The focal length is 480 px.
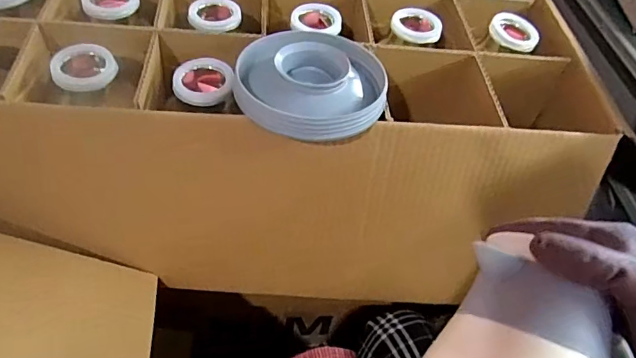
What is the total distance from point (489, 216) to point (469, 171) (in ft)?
0.190

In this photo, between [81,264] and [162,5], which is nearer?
[81,264]

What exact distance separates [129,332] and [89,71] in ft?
0.830

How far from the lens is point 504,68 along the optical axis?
51.6 cm

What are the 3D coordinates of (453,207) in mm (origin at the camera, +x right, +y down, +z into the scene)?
(134, 28, 482)

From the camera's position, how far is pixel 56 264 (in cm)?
45.8

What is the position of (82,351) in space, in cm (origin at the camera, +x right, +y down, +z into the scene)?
(-21.1, 15.4, 43.4)

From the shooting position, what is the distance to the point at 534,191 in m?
0.475

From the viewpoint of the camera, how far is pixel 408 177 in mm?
466

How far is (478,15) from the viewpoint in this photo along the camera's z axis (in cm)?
58.5

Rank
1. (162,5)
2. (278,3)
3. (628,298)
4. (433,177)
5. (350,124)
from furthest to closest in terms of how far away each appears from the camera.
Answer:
(278,3)
(162,5)
(433,177)
(350,124)
(628,298)

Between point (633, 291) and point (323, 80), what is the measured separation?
28.9cm

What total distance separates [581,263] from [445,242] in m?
0.208

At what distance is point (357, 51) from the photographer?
46.2cm

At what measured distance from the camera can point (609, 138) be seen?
1.464 feet

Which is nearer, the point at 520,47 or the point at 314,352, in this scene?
the point at 314,352

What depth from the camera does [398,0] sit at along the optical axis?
590mm

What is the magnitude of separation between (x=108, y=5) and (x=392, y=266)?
0.413m

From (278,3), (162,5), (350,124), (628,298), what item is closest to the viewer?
(628,298)

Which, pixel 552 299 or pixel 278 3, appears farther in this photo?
pixel 278 3

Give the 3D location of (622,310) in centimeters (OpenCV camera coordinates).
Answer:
(18.5, 8.0, 29.8)

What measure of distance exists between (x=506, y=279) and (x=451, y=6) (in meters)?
0.384

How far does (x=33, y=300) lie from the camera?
0.434 m
